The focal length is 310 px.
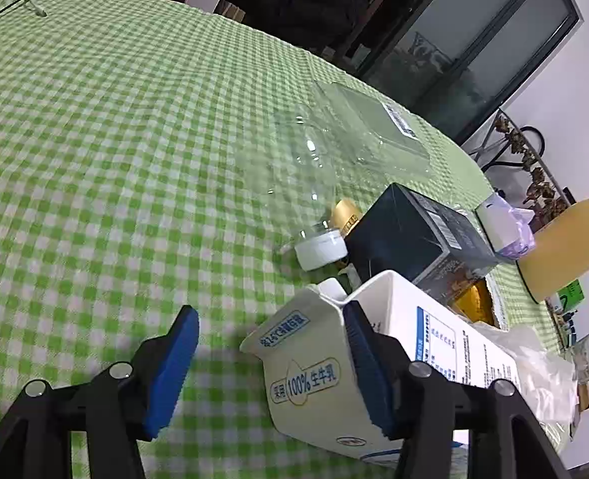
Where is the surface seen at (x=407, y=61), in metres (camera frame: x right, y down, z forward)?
(0.826, -1.241, 1.814)

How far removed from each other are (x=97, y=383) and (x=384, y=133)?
0.282 metres

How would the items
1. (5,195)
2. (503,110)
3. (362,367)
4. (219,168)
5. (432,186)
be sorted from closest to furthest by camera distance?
(362,367) → (5,195) → (219,168) → (432,186) → (503,110)

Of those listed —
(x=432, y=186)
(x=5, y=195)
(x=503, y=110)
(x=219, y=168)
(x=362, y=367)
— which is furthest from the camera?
(x=503, y=110)

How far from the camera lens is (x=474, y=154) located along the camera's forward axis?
2419 millimetres

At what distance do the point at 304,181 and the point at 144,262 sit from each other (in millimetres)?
155

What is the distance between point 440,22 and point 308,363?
2290 mm

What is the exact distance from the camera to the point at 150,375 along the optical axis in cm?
7.2

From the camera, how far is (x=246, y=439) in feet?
0.417

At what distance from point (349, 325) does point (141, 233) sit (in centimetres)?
12.0

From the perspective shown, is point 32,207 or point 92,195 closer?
point 32,207

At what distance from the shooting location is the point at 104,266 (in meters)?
0.134

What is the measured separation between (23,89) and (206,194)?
0.183 m

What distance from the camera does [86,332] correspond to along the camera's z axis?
0.114 m

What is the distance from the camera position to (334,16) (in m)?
0.745

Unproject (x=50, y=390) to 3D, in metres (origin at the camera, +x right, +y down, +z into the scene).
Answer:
(-0.066, 0.043, 0.057)

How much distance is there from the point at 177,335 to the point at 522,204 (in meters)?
2.902

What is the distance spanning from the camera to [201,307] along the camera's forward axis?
0.153m

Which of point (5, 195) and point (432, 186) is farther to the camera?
point (432, 186)

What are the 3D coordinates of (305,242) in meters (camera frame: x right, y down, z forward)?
(0.007, 0.002, 0.191)

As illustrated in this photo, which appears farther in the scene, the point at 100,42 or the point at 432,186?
the point at 432,186

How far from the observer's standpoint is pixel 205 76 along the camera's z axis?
27.4 centimetres

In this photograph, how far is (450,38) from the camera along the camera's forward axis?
1.632 m
